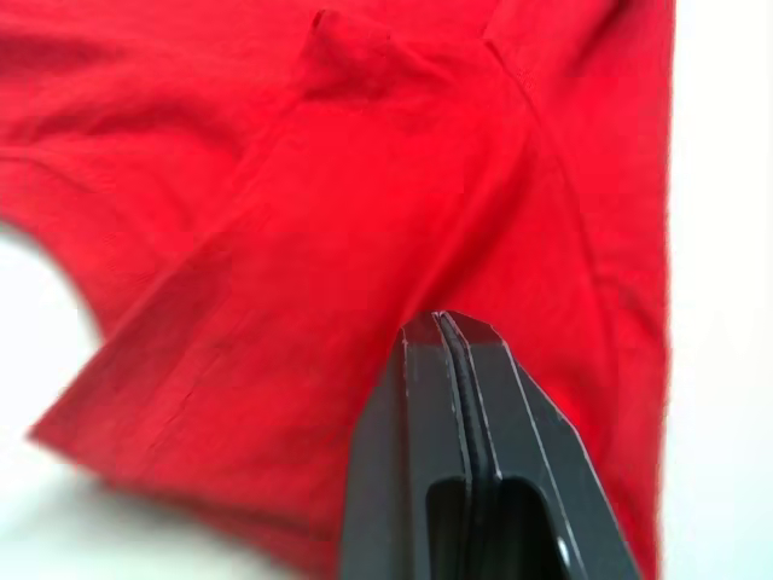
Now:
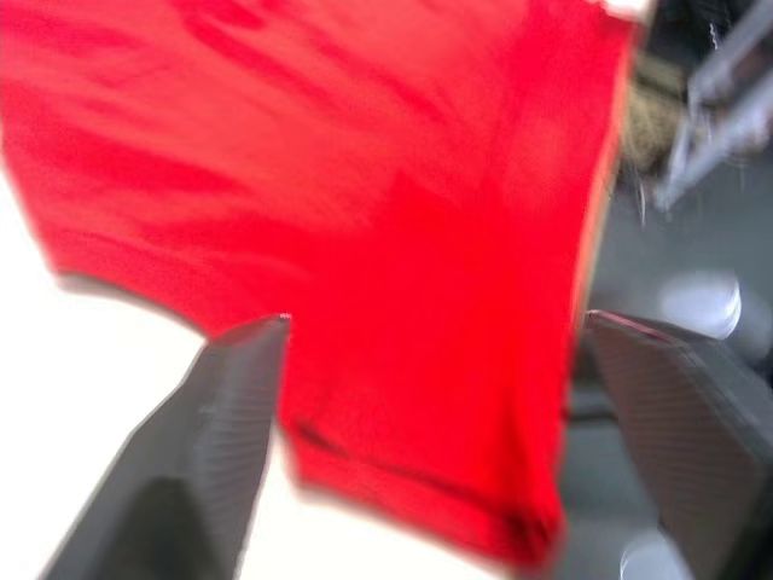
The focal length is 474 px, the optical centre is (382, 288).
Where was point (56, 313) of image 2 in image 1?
out of view
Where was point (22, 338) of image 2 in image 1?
out of view
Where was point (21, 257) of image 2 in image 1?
out of view
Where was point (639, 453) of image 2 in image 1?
on the gripper
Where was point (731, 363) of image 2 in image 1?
on the gripper
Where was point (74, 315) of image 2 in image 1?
out of view
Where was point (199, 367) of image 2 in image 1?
on the gripper
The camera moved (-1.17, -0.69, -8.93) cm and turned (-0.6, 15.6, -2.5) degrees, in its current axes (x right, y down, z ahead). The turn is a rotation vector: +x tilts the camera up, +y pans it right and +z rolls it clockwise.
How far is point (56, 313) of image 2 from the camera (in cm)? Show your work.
Match in image 1: out of view, so can't triangulate
Depth ~ 17.3 cm
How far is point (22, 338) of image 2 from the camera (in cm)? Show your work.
Match in image 1: out of view, so can't triangulate
Depth ~ 16.7 cm
